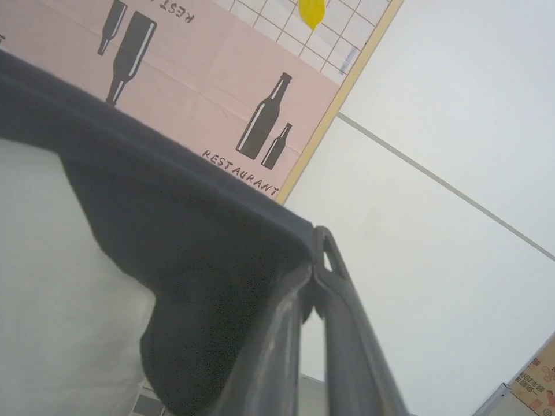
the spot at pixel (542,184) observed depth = 78.1 cm
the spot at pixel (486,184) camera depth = 77.4 cm
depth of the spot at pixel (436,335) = 93.5 cm
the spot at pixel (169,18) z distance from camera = 52.0 cm
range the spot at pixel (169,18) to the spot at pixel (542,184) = 106.7 cm
